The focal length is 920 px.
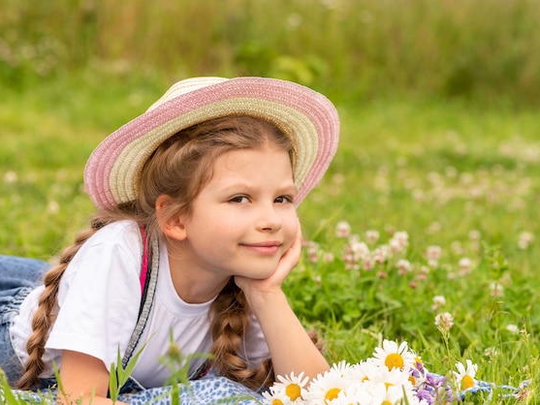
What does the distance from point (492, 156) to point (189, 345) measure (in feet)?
19.5

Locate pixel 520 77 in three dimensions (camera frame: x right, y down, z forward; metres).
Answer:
(3.07, -1.53, 11.33)

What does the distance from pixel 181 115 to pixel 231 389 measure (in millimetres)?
862

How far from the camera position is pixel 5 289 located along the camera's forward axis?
3.46 meters

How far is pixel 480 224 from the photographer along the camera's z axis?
19.1 feet

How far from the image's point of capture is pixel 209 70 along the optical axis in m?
10.6

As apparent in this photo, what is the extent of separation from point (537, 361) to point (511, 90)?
29.6 feet

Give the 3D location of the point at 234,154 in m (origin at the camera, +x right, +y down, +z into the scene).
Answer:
(-0.10, -0.14, 2.64)

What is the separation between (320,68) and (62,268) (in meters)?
7.87

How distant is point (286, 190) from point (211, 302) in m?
0.50

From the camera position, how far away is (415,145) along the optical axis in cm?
893

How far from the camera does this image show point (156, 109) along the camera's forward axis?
265cm

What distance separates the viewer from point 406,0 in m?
11.7

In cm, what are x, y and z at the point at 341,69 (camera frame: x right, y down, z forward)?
(85, -157, 1086)

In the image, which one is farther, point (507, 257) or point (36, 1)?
point (36, 1)

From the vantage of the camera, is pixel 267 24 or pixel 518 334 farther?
pixel 267 24

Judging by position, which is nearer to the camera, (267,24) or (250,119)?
(250,119)

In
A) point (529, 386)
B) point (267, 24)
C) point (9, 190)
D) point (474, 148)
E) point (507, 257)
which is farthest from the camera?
point (267, 24)

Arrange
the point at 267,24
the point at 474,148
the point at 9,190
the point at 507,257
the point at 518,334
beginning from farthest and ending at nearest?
the point at 267,24 > the point at 474,148 > the point at 9,190 > the point at 507,257 > the point at 518,334

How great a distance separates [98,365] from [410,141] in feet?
23.3

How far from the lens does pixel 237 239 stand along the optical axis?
260cm

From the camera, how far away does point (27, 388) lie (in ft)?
9.64

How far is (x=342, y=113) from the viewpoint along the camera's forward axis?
9931 millimetres
